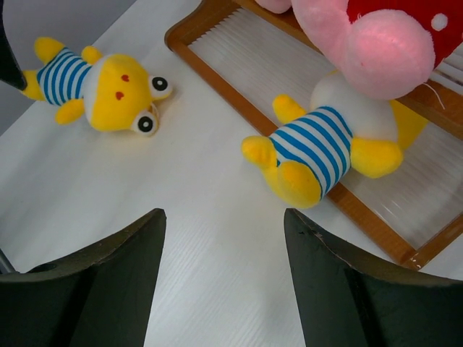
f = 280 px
Is the blue-striped shirt seen at (x=60, y=79) sitting left or right of the pink stuffed toy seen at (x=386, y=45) in the photo? Answer: left
width of the blue-striped shirt seen at (x=60, y=79) more than 0.044 metres? Write 1 for yes and 0 for no. Answer: 1
to bring the pink stuffed toy to the blue-striped shirt seen at (x=60, y=79), closer to camera or farther from camera? Answer: farther
